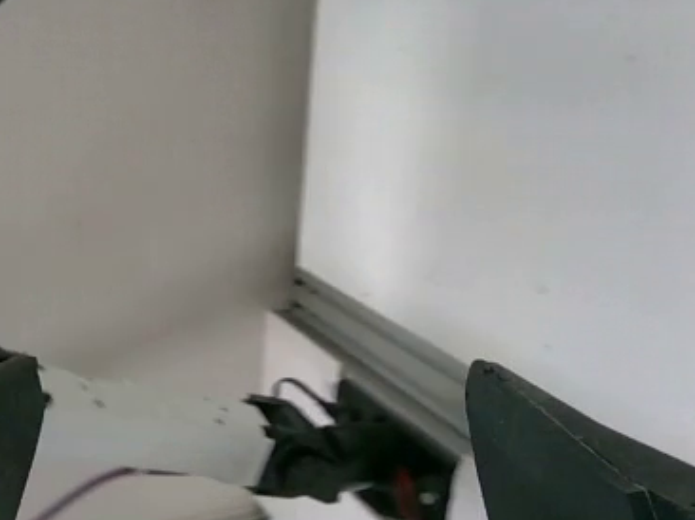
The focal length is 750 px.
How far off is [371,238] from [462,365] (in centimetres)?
17.4

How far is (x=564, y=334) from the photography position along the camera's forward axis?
0.515 meters

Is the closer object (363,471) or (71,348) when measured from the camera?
(363,471)

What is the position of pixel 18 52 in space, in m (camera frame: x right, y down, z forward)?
(-0.335, -0.212, 0.734)

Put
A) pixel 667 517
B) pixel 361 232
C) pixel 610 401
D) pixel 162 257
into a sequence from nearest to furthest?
1. pixel 667 517
2. pixel 610 401
3. pixel 361 232
4. pixel 162 257

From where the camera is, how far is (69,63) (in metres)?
0.761

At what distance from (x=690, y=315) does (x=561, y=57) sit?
190 millimetres

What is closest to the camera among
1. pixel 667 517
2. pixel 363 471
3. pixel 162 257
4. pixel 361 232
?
pixel 667 517

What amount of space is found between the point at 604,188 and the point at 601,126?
0.040 meters

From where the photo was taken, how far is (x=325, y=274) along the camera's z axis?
2.703 ft

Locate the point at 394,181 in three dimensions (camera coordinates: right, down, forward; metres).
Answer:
(0.041, -0.072, 0.693)

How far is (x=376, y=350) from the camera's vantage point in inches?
28.99

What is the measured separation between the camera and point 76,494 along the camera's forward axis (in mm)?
860

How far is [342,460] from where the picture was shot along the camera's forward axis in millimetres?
644

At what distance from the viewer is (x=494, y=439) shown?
132 millimetres

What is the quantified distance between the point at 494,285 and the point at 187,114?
0.427 metres

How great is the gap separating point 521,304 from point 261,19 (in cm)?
47.6

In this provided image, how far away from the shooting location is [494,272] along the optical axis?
1.885ft

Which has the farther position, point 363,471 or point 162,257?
point 162,257

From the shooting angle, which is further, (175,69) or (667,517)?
(175,69)

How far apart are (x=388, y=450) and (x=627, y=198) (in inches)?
12.67

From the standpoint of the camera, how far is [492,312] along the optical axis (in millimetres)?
578

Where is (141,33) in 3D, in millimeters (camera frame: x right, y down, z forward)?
(-221, -243, 787)
